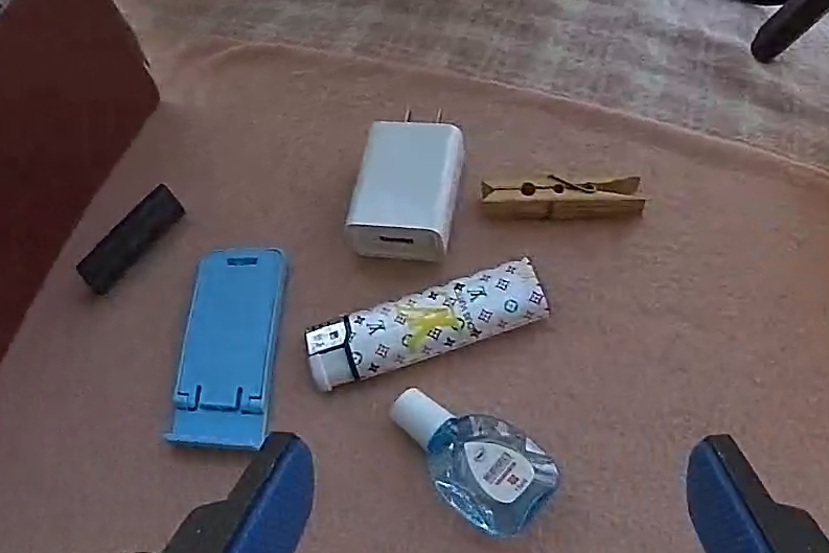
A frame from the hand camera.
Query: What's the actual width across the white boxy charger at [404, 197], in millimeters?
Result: 36
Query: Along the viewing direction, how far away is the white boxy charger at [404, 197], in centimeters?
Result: 22.3
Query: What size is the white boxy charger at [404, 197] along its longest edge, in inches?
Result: 2.0
